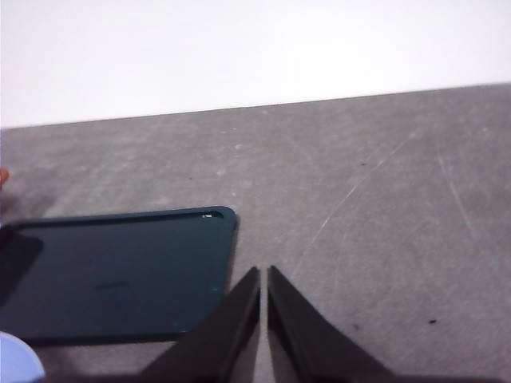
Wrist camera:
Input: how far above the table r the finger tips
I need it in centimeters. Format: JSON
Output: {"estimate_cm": 13.3}
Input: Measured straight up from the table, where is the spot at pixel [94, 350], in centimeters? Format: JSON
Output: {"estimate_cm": 0.0}
